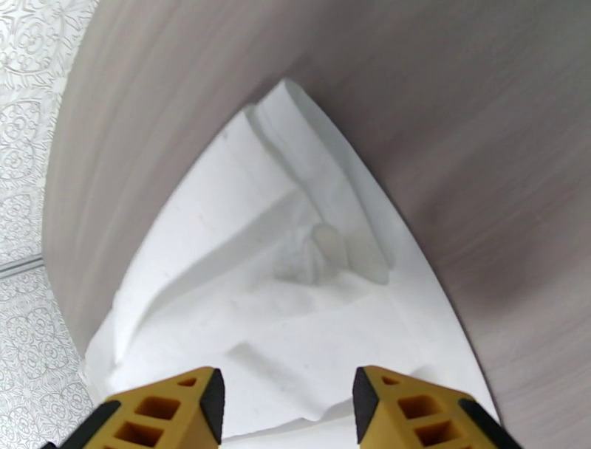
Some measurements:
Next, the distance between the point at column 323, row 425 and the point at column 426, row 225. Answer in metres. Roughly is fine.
0.13 metres

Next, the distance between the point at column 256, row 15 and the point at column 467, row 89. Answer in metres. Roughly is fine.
0.10 metres

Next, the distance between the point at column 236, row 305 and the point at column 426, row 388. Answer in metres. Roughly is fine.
0.12 metres

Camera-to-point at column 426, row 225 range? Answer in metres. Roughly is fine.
0.11 metres

